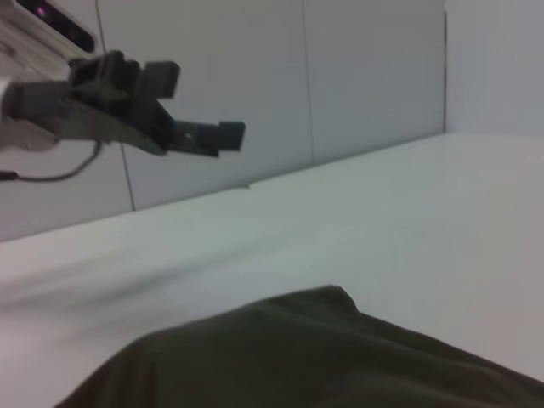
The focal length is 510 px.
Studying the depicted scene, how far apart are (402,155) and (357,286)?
2.128 feet

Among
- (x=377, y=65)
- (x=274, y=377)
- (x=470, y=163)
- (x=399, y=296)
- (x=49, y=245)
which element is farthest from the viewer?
(x=377, y=65)

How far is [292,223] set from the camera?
0.708m

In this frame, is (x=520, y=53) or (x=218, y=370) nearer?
(x=218, y=370)

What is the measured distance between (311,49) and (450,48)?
15.70 inches

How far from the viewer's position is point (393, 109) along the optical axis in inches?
46.38

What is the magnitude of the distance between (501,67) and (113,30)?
802 millimetres

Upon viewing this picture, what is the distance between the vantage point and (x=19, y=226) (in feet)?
2.551

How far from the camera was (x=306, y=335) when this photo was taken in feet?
1.261

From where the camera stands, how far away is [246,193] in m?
0.912

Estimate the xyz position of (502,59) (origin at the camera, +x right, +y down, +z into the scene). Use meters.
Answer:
(0.482, -0.311, 1.112)

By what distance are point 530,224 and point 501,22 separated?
0.664m

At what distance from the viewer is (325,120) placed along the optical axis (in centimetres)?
107.2

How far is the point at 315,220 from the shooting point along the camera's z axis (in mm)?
710

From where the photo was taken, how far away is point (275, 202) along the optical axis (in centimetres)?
82.6

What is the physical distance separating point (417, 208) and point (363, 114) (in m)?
0.465

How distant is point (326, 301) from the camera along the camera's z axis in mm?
452

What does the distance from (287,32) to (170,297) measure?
63.6 cm

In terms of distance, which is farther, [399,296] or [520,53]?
[520,53]

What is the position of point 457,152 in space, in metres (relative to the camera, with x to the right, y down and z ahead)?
(0.366, -0.107, 1.050)

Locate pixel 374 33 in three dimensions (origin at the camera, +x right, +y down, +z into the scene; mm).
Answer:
(206, -364, 1098)

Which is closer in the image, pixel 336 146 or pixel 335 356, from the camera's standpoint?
pixel 335 356

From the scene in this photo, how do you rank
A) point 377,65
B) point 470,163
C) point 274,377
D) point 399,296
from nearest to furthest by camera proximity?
point 274,377 < point 399,296 < point 470,163 < point 377,65
